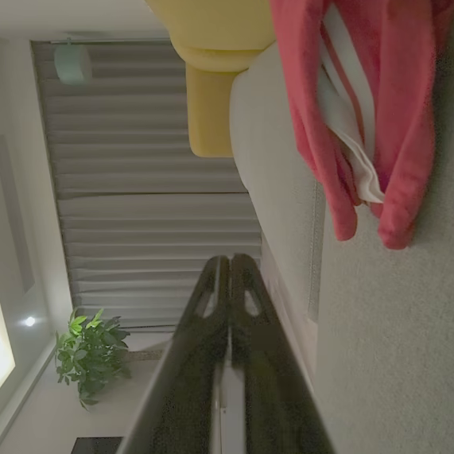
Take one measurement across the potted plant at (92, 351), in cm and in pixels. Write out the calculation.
Physical size ~ 76.5 cm
Opposite edges: (92, 318), (94, 403)
Size in the image = sqrt((94 - 92)**2 + (403 - 318)**2) = 85 px
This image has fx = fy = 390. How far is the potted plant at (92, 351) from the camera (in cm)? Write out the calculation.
Distance from the camera = focal length * physical size / size in the image = 390 * 76.5 / 85 = 351.0 cm
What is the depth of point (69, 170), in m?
3.883
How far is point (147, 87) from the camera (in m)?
3.668
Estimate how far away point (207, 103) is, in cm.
283.7
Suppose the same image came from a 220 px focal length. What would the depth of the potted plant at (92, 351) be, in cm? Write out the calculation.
Distance from the camera = focal length * physical size / size in the image = 220 * 76.5 / 85 = 198.0 cm
